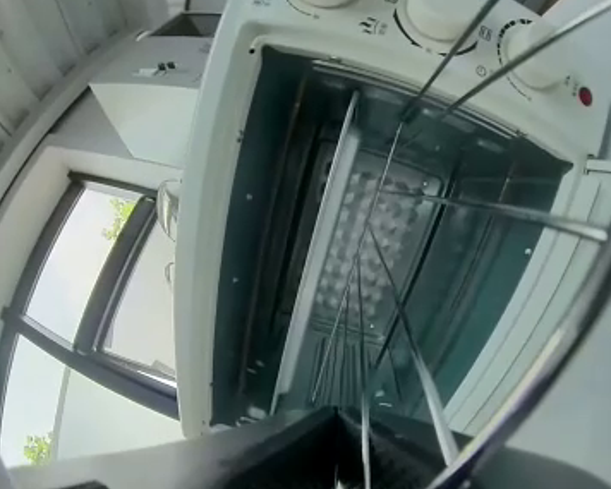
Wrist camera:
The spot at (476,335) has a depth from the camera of 192mm.
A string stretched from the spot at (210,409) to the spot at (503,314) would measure 269mm.
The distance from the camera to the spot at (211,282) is 175mm.
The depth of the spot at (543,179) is 148mm.
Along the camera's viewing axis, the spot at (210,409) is 211mm out.
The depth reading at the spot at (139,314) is 1201mm.
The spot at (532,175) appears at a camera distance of 159mm.
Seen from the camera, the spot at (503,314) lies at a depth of 154mm.
